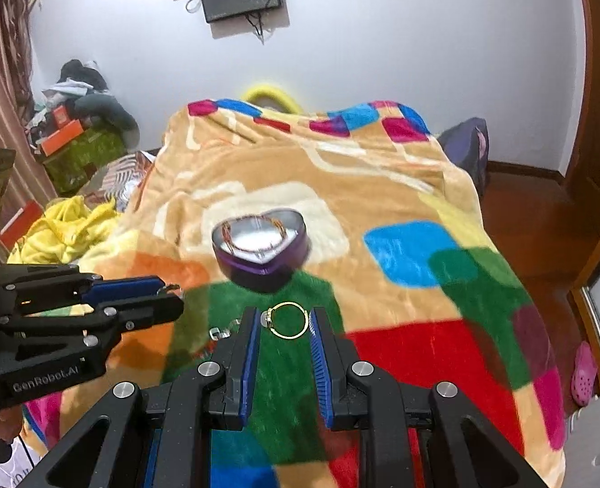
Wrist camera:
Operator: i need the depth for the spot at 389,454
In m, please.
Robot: Approximately 0.047m.
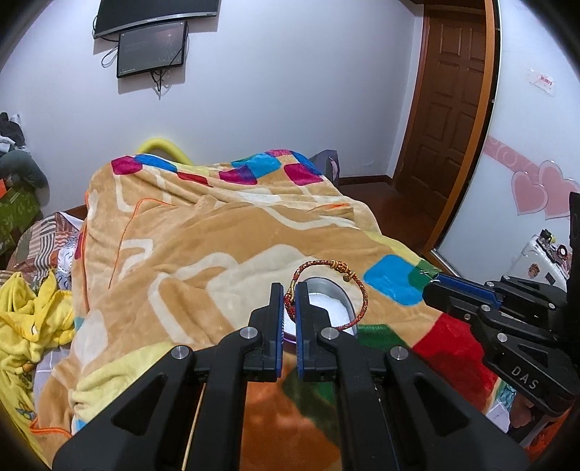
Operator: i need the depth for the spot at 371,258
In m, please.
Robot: Approximately 0.354m.
